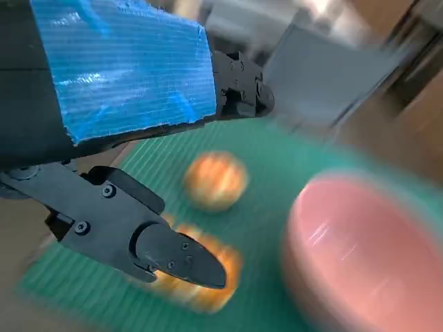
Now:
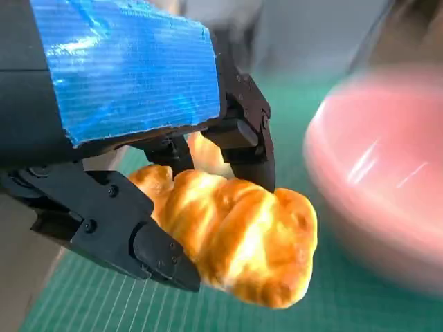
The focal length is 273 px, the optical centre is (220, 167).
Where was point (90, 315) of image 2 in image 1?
[94, 268]
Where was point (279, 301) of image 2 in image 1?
moved
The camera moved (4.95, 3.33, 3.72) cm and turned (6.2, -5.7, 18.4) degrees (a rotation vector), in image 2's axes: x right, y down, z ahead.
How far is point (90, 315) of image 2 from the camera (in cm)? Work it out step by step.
Match in image 1: (94, 268)
Lens distortion: small
Without the rotation = (94, 268) rotated by (-6.2, 5.7, -18.4) degrees = (162, 330)
Shift in x = 162 − 90 = 72 px
Pixels from centre = 162 − 220 = -58 px
Depth = (focal length × move right − pixels from centre × move ahead) ÷ shift = (273 × 4.95 − (-58) × 3.72) ÷ 72 = (1351.35 − (-215.76)) ÷ 72 = 1567.11 ÷ 72 = 21.8 cm
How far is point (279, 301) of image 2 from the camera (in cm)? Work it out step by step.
Match in image 1: it moved, so can't triangulate
Estimated depth ≈ 10.4 cm
